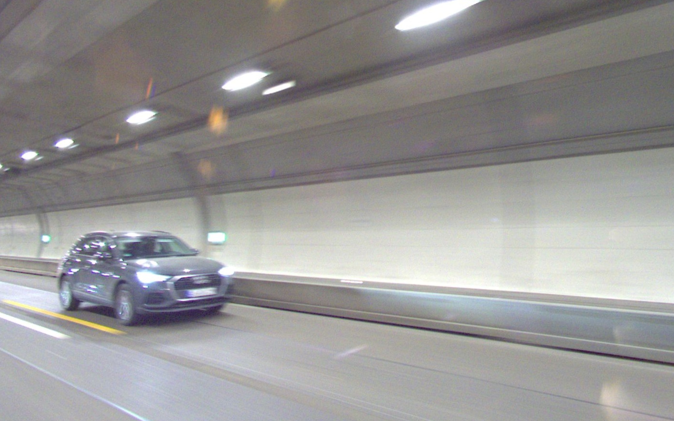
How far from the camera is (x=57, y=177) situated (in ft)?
89.9

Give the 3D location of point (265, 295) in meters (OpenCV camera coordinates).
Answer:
(-1.42, 1.67, 9.64)

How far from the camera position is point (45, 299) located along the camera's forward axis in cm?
1150

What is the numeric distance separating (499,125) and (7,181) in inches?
1215

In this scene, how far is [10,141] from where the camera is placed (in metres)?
19.4

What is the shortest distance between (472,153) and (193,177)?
12.2 meters

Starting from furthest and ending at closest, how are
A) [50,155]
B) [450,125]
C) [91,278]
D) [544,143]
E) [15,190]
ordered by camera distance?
[15,190] → [50,155] → [450,125] → [544,143] → [91,278]

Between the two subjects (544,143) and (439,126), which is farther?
(439,126)

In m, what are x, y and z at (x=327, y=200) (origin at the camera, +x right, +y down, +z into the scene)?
(-0.27, -0.29, 15.31)

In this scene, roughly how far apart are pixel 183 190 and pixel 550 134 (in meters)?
15.3

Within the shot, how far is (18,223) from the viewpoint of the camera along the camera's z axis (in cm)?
3675

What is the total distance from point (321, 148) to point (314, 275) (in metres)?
3.91

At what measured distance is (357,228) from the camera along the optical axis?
1454cm

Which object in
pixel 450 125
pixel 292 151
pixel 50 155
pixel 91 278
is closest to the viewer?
pixel 91 278

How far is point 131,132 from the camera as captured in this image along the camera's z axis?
17.1 m

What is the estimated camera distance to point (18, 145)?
20.1m

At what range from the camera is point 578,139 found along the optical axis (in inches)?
394

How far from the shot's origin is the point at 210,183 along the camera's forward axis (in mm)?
19330

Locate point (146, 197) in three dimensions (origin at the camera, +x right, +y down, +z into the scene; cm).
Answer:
(-891, -56, 2307)

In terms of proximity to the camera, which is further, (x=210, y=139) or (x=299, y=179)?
(x=210, y=139)

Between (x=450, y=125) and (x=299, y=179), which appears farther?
(x=299, y=179)

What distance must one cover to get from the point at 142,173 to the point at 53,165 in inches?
185

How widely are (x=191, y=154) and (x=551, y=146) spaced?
44.0 feet
